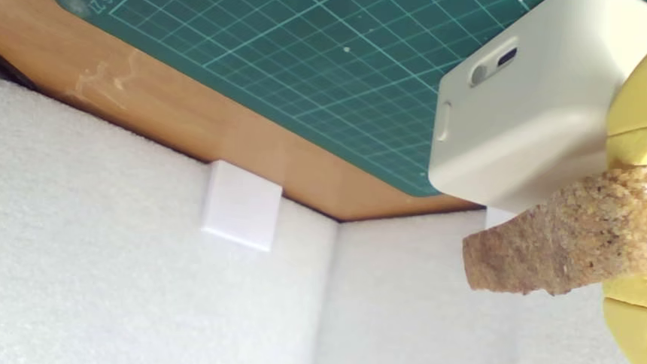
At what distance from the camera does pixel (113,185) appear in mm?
Around 439 millimeters
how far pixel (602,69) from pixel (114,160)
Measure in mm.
Around 351 millimeters
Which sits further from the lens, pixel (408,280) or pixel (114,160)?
Pixel (408,280)
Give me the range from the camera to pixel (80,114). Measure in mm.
Around 430 millimeters
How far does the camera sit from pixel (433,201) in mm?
Around 505 millimeters
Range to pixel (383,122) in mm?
Around 374 millimeters
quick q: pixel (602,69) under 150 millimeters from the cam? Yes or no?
No
